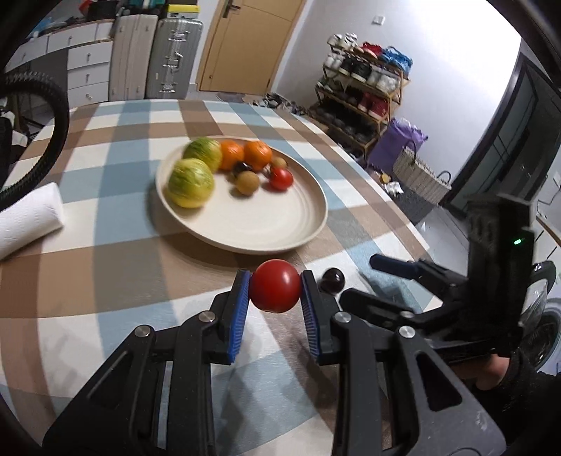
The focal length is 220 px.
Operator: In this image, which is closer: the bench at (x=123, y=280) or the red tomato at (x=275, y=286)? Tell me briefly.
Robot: The red tomato, by the look of it.
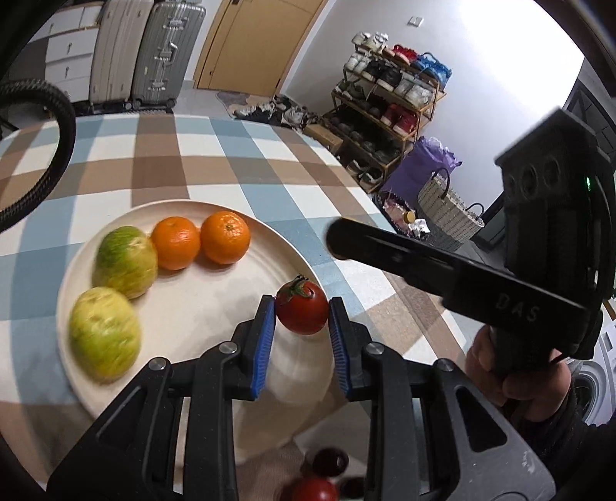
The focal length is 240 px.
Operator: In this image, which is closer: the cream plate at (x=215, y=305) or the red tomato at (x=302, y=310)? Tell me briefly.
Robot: The red tomato, by the look of it.
